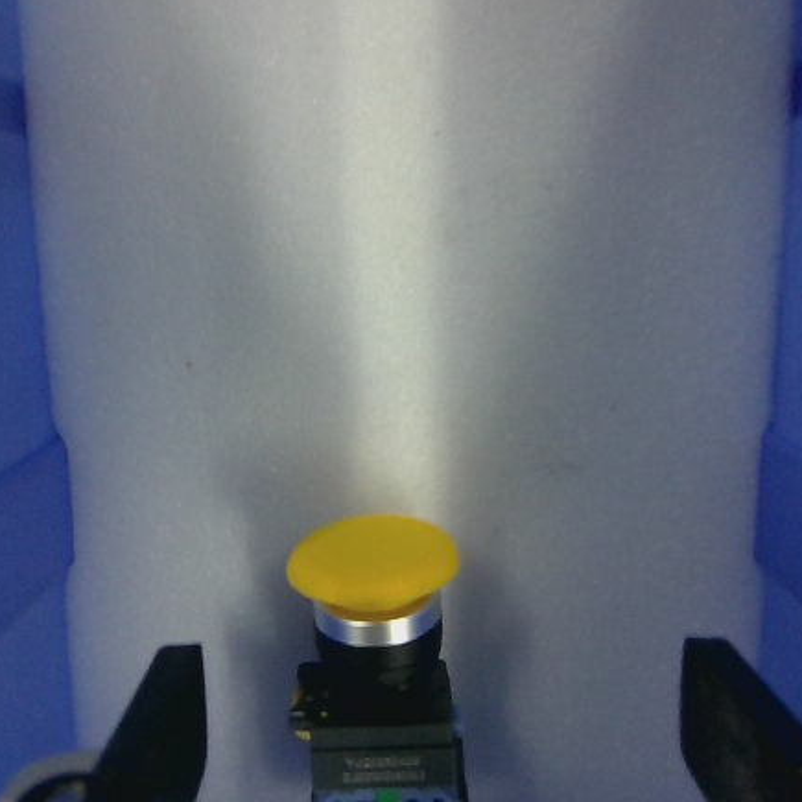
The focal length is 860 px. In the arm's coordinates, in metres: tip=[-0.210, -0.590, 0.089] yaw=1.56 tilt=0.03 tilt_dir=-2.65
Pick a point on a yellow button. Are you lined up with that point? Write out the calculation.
Yellow button: at (369, 566)
Going straight down, the gripper lands at: (431, 603)
Offset right in the picture ≈ -0.014 m
Offset up in the picture ≈ 0.007 m
Picture right, in the arm's axes = (cos(yaw), sin(yaw)) = (cos(1.56), sin(1.56)) = (0.011, 1.000)
Picture up, in the arm's axes = (-sin(yaw), cos(yaw)) = (-1.000, 0.011)
Move = offset right × picture right + offset up × picture up = -0.014 × (0.011, 1.000) + 0.007 × (-1.000, 0.011) = (-0.007, -0.014) m
Target = tip + move = (-0.210, -0.590) + (-0.007, -0.014) = (-0.217, -0.604) m
Length of the move = √((-0.007)² + (-0.014)²) = 0.016 m
Lined up (within 0.02 m)? 0.016 < 0.02, so yes
